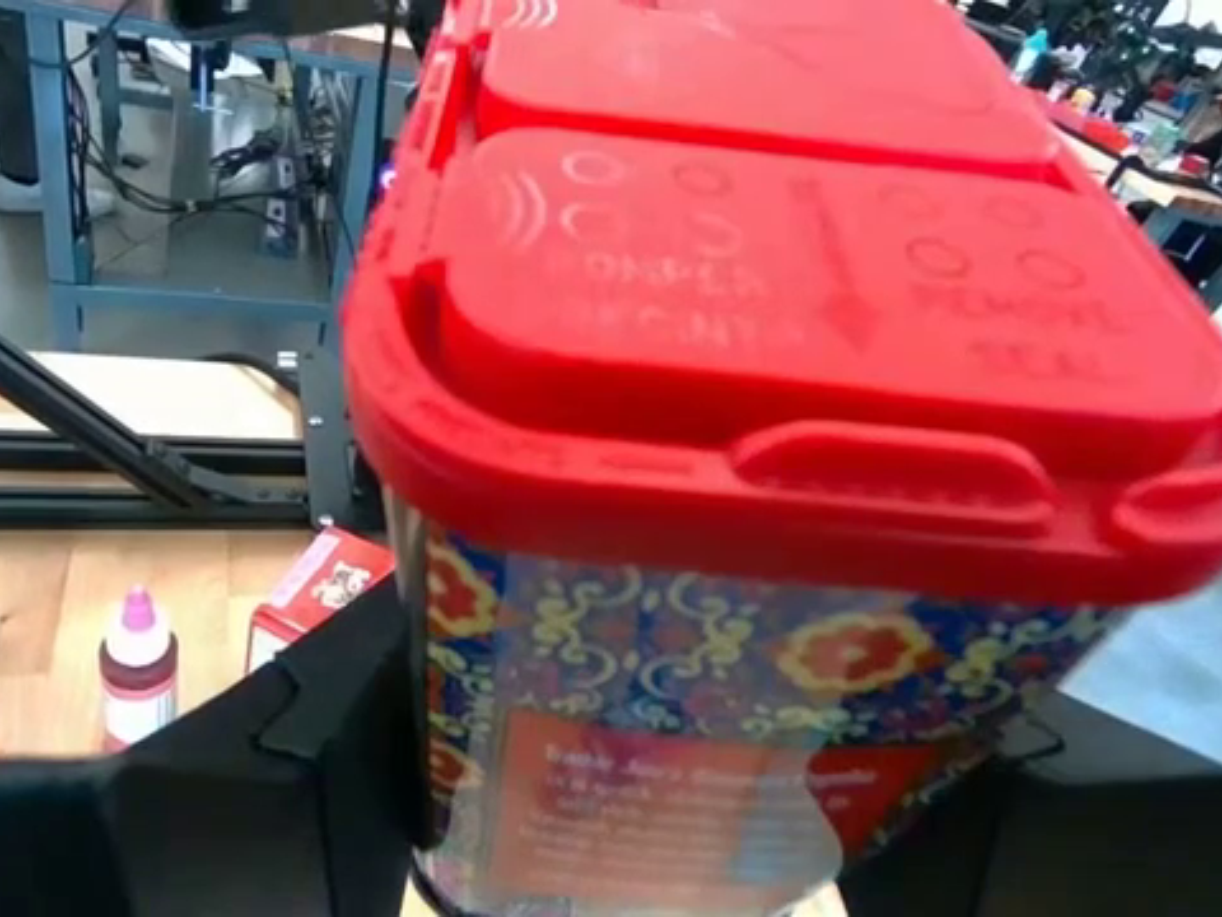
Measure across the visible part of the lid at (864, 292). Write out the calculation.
Real size ≈ 5.0 cm
Edge pixels: (368, 244), (1209, 326)
Size in pixels = √((1209 - 368)² + (326 - 244)²) = 845 px
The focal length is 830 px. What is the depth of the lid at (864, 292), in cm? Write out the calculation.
Depth = focal length · real size / size in pixels = 830 · 5.0 / 845 = 4.9 cm
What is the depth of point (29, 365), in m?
0.464
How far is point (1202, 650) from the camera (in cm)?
218.1
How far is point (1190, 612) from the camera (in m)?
2.316
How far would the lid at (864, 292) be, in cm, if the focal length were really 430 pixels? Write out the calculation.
Depth = focal length · real size / size in pixels = 430 · 5.0 / 845 = 2.5 cm
